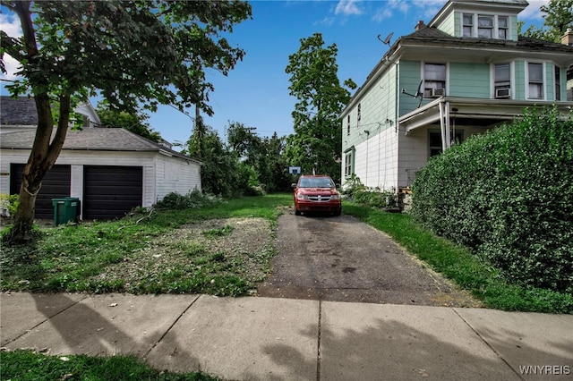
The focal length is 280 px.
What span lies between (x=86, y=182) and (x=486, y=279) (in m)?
13.3

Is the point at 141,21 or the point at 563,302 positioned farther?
the point at 141,21

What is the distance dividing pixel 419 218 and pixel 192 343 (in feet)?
23.1

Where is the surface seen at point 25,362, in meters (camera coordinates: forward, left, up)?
(2.33, 2.18, -1.44)

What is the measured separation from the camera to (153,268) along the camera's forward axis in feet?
15.5

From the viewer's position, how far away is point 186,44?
5.75 metres

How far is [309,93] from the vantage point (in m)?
25.7

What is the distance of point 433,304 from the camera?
3.51 metres

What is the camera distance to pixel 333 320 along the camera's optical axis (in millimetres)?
3084

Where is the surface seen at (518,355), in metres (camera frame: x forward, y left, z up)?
(2.48, -2.06, -1.47)

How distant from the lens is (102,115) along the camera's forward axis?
2861 centimetres

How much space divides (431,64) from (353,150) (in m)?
7.39

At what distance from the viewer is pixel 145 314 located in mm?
3215

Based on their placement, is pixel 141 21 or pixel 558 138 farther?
pixel 141 21

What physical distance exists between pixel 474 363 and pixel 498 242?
102 inches

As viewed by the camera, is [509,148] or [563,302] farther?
[509,148]

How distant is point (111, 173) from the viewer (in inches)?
451

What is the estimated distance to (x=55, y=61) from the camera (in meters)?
4.13

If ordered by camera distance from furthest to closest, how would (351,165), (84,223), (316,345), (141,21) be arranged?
(351,165)
(84,223)
(141,21)
(316,345)

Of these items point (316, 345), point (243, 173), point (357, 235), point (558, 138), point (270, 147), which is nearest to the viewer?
point (316, 345)

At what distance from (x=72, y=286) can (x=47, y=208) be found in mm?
9781

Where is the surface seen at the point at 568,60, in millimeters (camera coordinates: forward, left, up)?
(11750, -11844, 5479)

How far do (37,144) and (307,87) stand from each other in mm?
22645
